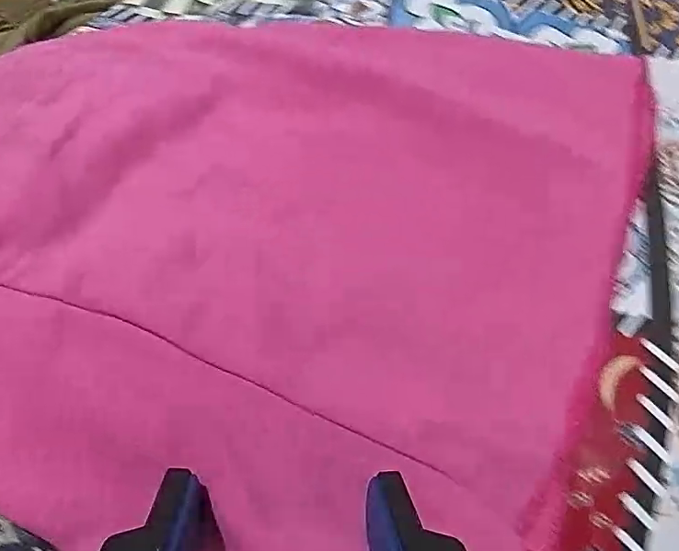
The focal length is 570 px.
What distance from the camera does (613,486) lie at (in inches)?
5.51

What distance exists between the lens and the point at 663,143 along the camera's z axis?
0.736 feet

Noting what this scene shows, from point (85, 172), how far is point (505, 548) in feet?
0.545

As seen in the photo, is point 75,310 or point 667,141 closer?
point 75,310

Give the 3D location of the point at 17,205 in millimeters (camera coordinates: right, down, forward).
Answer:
(-102, -25, 161)

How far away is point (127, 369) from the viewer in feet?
0.418

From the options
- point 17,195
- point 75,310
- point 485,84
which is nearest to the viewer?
point 75,310

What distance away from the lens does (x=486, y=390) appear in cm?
14.3

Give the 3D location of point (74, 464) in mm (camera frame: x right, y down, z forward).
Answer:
(-59, 41, 112)

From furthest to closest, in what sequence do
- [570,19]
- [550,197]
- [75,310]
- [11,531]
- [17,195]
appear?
[570,19], [550,197], [17,195], [75,310], [11,531]

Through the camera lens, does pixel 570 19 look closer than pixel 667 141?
No

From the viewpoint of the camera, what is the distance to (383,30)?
242 millimetres

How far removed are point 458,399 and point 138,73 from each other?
0.171 meters

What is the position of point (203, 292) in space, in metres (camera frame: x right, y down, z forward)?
(-0.035, 0.004, 0.145)

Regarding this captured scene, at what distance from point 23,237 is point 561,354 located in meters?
0.164

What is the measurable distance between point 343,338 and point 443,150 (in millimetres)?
84

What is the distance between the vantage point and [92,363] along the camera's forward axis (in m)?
0.127

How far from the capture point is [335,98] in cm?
20.7

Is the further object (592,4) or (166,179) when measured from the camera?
(592,4)

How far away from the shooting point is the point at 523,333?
15.6 centimetres

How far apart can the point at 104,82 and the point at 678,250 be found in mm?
229

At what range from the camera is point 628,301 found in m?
0.176

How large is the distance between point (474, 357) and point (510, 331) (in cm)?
1.6
